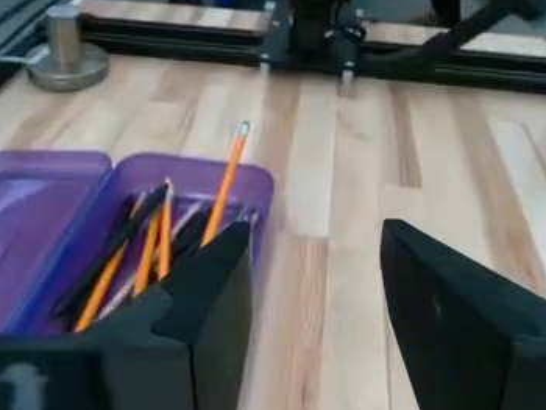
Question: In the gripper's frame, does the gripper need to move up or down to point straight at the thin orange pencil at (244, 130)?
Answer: Down

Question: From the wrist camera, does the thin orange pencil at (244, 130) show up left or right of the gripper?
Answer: Left

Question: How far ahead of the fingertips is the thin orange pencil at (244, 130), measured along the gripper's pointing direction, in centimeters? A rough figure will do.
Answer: 35 centimeters

